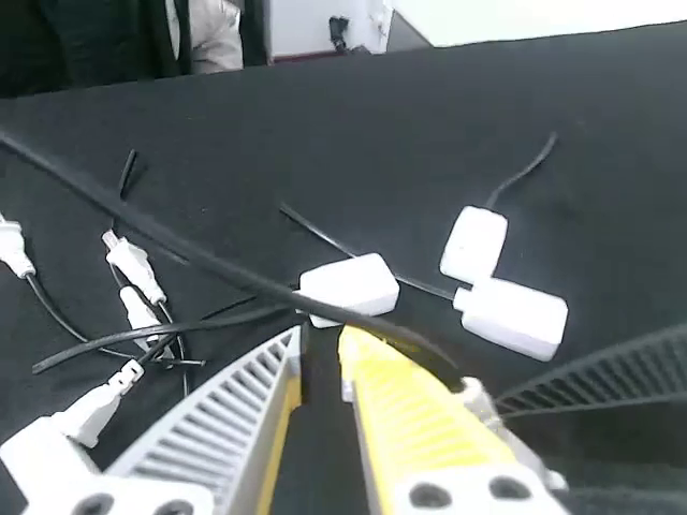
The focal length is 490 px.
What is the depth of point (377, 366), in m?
0.10
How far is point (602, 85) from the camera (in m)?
0.46
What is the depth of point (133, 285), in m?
0.28
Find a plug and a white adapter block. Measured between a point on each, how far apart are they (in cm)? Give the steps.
Plug: at (130, 258), depth ≈ 27.6 cm
White adapter block: at (478, 235), depth ≈ 29.4 cm
Offset in the image plane ≈ 20.2 cm
Depth offset = 29.4 - 27.6 = 1.8 cm
Straight-line distance = sqrt(offset in the image plane^2 + depth offset^2) = sqrt(20.2^2 + 1.8^2) = 20.3 cm
